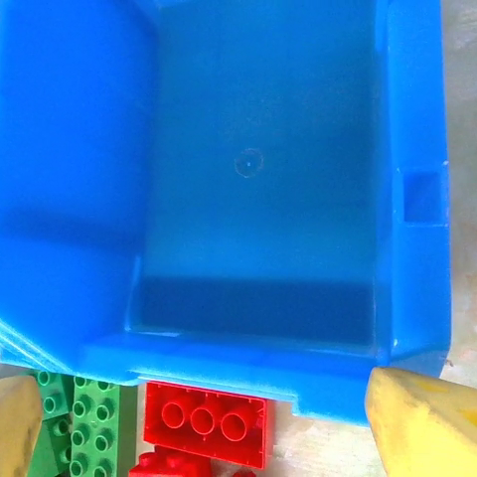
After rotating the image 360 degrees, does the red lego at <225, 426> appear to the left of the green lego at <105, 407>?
No

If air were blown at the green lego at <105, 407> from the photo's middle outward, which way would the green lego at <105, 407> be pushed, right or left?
Left

